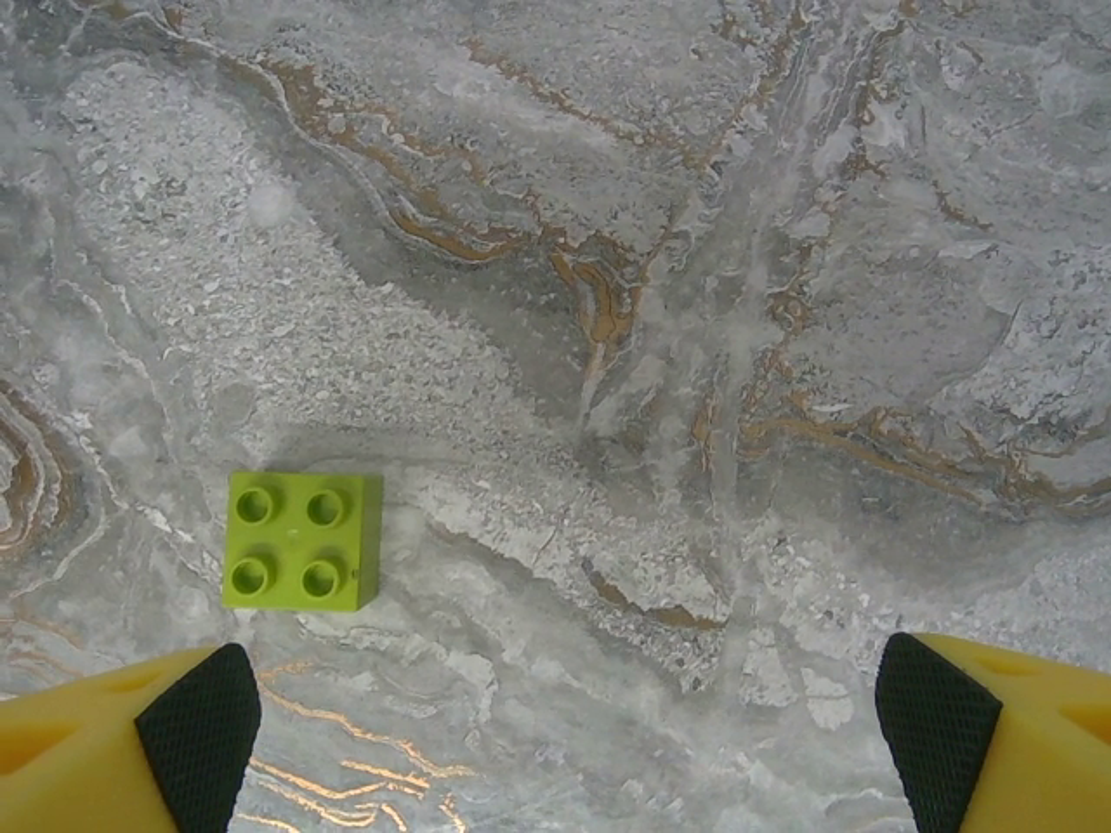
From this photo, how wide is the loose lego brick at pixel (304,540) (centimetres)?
3.5
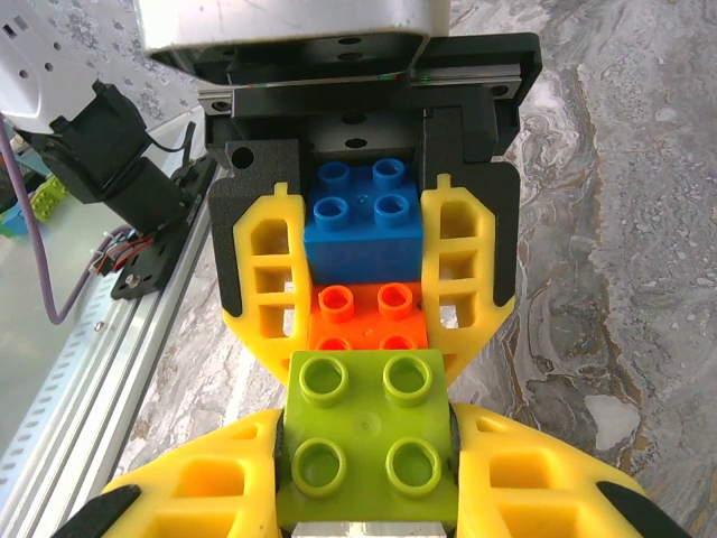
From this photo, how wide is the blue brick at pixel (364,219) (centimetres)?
3.0
